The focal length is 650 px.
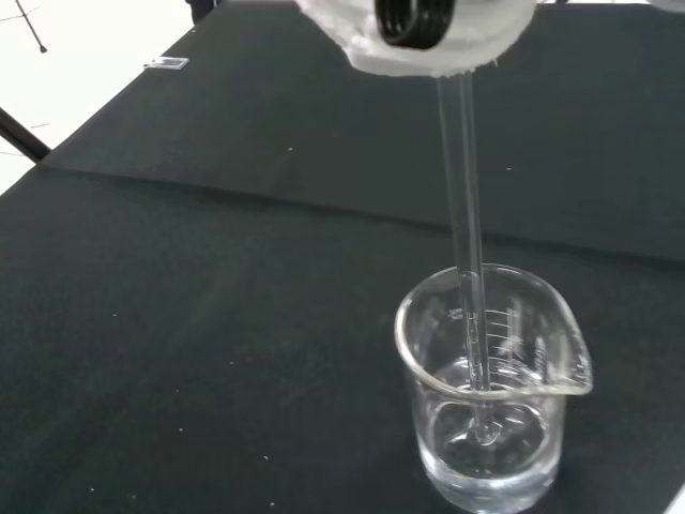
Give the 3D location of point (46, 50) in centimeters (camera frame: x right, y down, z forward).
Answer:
(-121.7, -84.5, 268.7)

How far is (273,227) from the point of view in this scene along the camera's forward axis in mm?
470

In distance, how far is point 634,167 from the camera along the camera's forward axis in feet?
1.50

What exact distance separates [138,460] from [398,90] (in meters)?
0.38

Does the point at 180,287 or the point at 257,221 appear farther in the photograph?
the point at 257,221

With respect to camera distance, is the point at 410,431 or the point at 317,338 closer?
the point at 410,431

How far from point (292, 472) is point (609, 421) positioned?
0.519 feet

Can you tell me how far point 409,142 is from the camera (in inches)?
20.43

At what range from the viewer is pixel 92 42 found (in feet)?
8.79

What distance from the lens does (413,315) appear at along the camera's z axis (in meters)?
0.27

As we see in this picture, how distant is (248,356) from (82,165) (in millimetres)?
284

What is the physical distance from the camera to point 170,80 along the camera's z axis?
65.9cm

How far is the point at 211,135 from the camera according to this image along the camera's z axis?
57.3 cm

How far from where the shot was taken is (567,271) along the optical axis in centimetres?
39.7

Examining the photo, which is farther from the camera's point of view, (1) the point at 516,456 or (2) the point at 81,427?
(2) the point at 81,427

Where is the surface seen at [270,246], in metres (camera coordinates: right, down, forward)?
(-0.053, -0.008, 0.455)

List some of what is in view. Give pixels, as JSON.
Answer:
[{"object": "thin glass rod", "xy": [463, 245]}, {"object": "small clear glass beaker", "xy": [495, 390]}]

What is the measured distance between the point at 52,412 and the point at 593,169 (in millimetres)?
383
